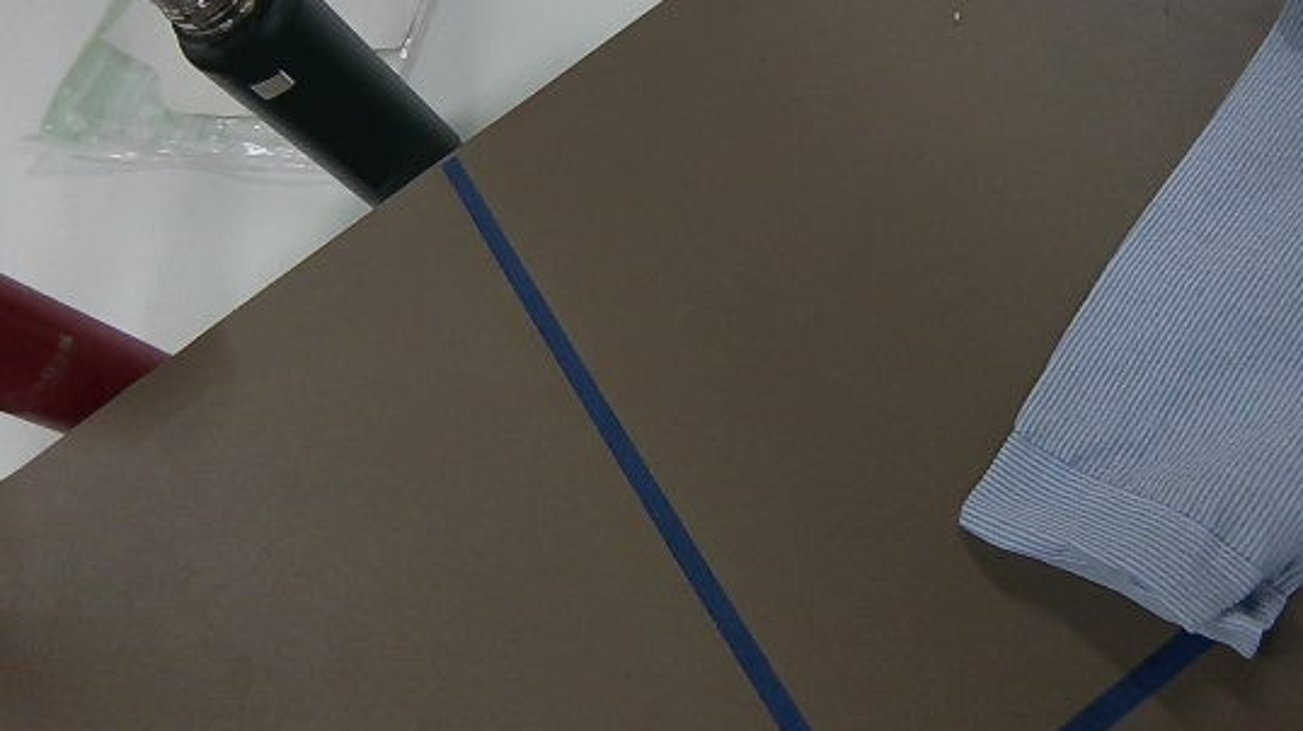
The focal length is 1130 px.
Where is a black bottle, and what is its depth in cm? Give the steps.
Location: (255, 30)
Endpoints: (240, 101), (331, 11)
Size in pixels = √((331 - 240)² + (101 - 11)²) = 128 px
Actual size ≈ 6.7 cm
Depth = focal length × actual size / size in pixels = 1130 × 6.7 / 128 = 59.1 cm
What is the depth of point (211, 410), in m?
0.571
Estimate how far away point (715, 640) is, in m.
0.455
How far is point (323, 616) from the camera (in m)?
0.504
